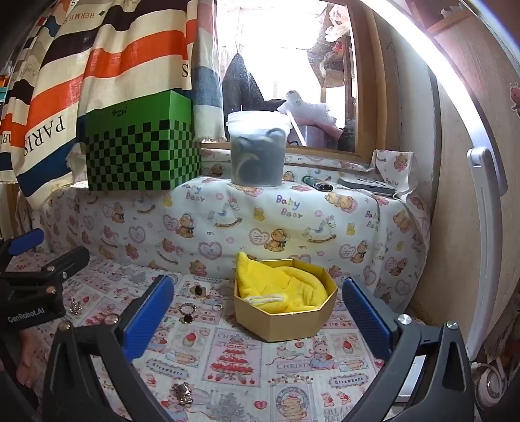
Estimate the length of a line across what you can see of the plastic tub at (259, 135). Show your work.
True size ≈ 7.6 cm
Edges: (231, 148), (285, 148)
Apparent size = 285 - 231 = 54 px
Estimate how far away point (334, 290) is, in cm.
20.3
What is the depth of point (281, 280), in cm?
26.4
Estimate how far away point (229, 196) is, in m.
0.259
